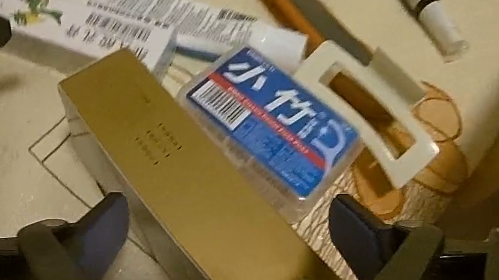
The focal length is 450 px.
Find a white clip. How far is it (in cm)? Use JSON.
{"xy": [368, 118], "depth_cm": 23.2}
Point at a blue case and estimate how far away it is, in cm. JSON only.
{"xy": [272, 124], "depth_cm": 20.9}
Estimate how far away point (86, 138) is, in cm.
17.6
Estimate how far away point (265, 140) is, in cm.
20.4
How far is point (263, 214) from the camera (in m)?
0.153
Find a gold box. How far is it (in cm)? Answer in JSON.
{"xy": [182, 160], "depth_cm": 16.2}
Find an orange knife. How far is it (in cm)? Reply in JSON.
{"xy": [290, 3], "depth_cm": 28.2}
